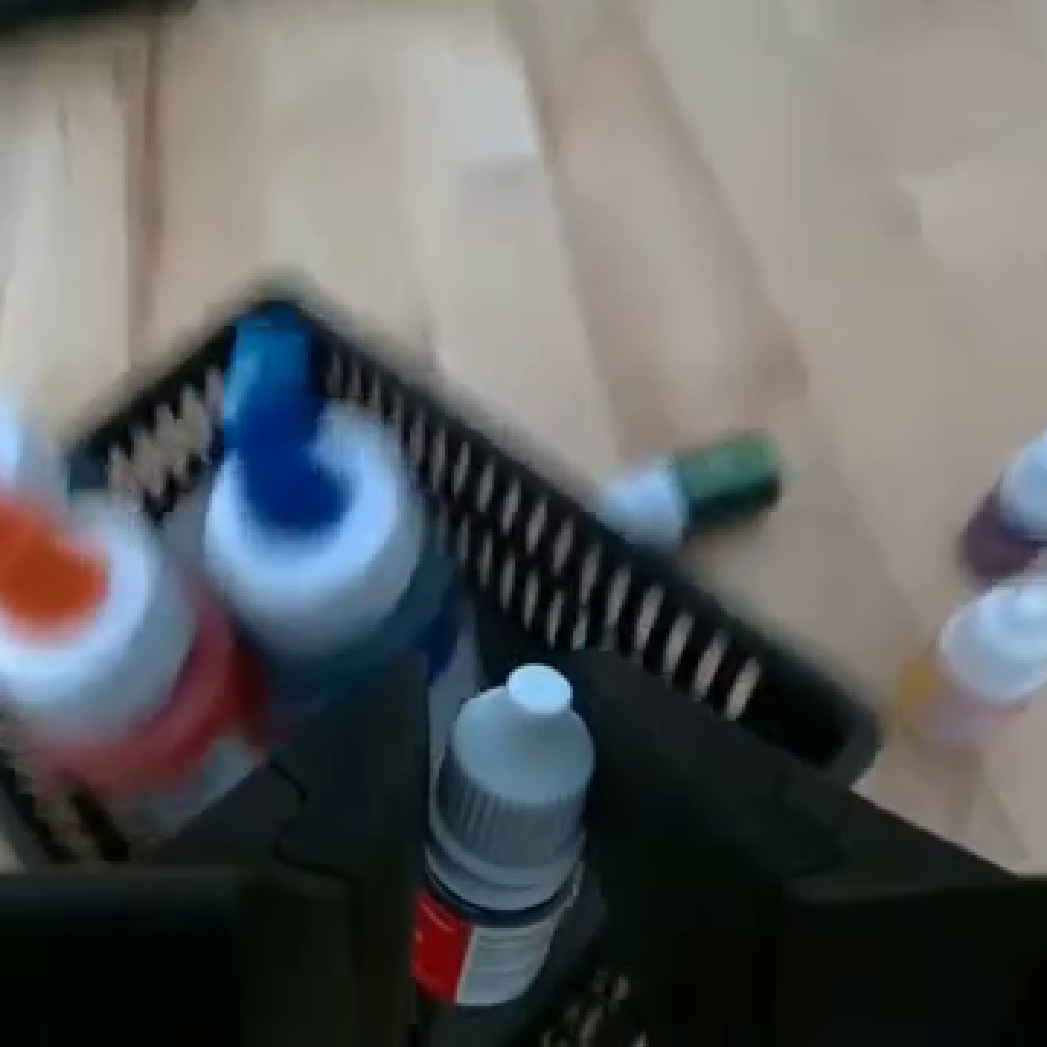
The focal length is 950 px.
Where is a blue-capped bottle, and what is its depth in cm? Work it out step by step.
Pixel: (324, 554)
Edges: (222, 591), (421, 509)
Size in pixels = √((421 - 222)² + (591 - 509)²) = 215 px
Real size ≈ 3.0 cm
Depth = focal length · real size / size in pixels = 950 · 3.0 / 215 = 13.3 cm
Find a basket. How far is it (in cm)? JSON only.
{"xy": [574, 591], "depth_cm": 18.6}
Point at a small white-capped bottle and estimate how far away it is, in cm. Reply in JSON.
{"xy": [981, 673], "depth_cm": 16.2}
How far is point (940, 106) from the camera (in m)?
0.283
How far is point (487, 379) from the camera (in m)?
0.258
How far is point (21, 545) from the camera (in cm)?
11.6
